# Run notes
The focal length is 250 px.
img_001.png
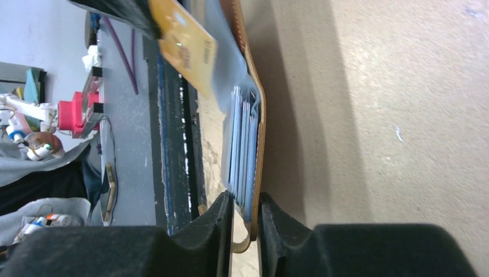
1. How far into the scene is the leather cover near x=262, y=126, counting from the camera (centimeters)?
12.9
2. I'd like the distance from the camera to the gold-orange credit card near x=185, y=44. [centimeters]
16.2
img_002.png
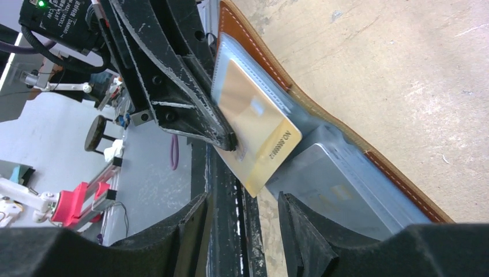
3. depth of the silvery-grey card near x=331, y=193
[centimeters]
11.6
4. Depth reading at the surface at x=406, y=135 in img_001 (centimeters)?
12.1
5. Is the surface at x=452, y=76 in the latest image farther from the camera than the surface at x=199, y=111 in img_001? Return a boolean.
false
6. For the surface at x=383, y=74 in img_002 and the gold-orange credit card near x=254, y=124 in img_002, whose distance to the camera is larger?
surface at x=383, y=74 in img_002
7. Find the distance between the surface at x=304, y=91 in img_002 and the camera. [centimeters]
32.6
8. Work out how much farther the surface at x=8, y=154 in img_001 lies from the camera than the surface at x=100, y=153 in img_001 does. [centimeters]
20.7
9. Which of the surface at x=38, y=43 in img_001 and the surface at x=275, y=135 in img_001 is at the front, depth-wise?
surface at x=275, y=135 in img_001
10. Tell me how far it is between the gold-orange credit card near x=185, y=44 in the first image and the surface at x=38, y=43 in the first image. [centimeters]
300.0
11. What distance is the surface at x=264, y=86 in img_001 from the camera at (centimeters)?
20.0
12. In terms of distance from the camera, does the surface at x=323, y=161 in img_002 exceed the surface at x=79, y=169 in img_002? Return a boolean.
false
